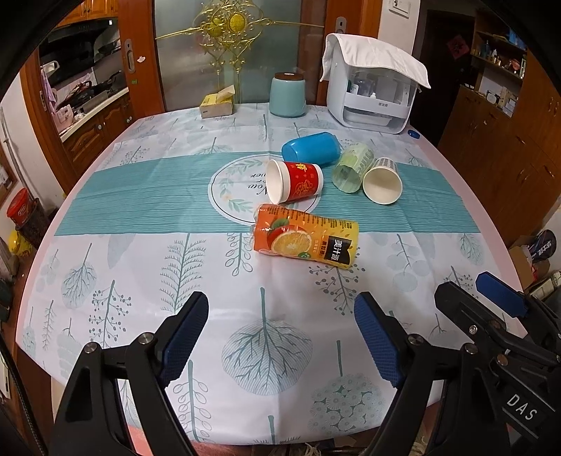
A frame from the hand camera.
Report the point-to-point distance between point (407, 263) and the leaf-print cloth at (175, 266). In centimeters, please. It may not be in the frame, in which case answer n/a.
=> 33.9
